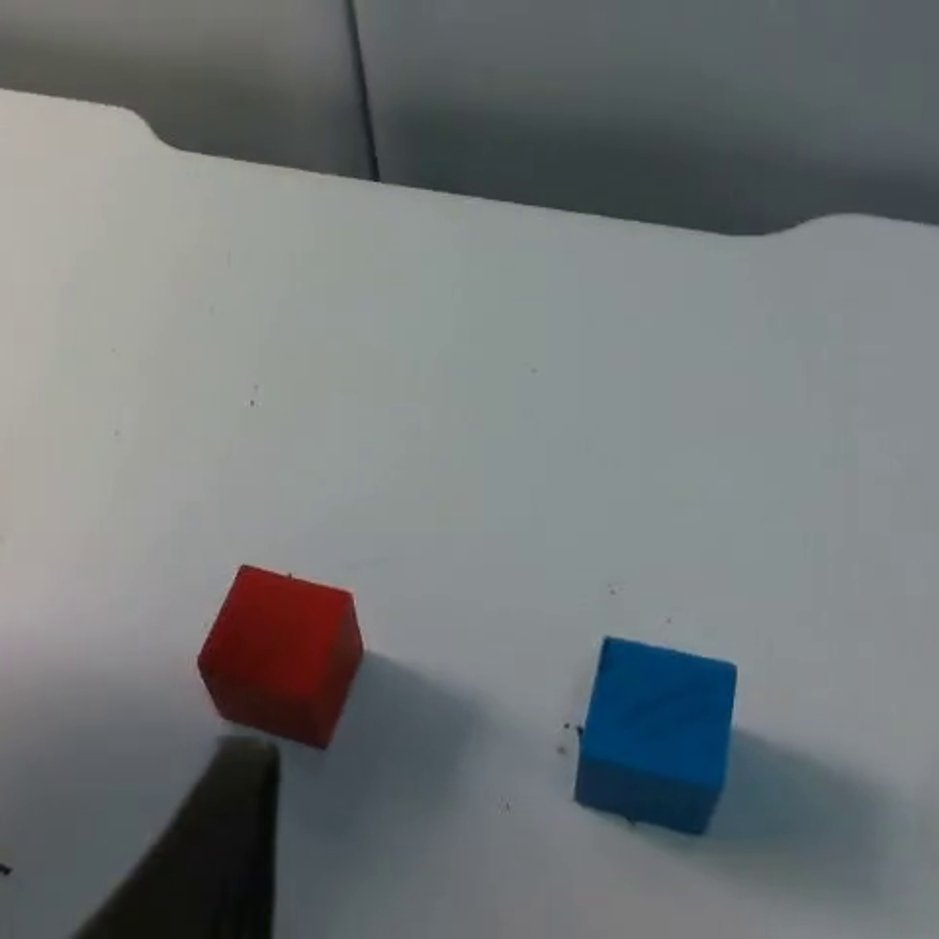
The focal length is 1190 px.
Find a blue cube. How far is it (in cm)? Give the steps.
Location: (654, 744)
Opposite edges: (639, 820), (676, 652)
Span in the image = √((676 - 639)² + (820 - 652)²) = 172 px
Real span ≈ 6.7 cm
Depth = focal length × real span / span in the image = 1190 × 6.7 / 172 = 46.4 cm
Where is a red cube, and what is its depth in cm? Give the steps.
Location: (280, 656)
Opposite edges: (257, 727), (305, 582)
Span in the image = √((305 - 257)² + (727 - 582)²) = 153 px
Real span ≈ 6.4 cm
Depth = focal length × real span / span in the image = 1190 × 6.4 / 153 = 49.8 cm
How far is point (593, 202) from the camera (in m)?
0.714
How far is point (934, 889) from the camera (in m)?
0.435
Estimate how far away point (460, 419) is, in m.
0.586
